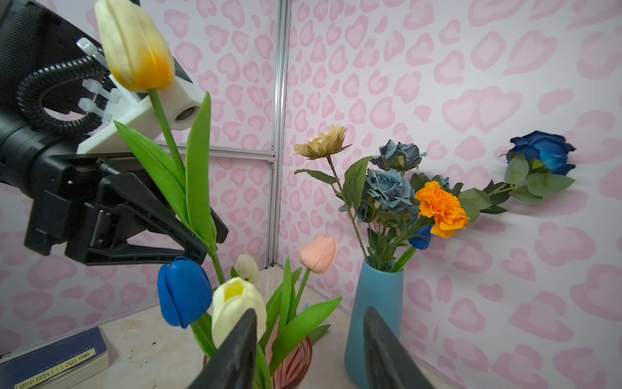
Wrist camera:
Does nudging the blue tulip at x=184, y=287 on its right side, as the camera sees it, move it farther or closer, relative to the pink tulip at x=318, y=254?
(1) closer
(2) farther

2

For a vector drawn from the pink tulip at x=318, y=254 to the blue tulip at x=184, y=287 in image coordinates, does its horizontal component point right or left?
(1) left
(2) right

1

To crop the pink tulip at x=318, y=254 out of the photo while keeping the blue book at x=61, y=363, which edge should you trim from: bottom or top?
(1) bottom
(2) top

2

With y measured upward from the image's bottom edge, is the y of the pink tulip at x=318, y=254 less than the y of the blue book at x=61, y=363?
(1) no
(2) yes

1

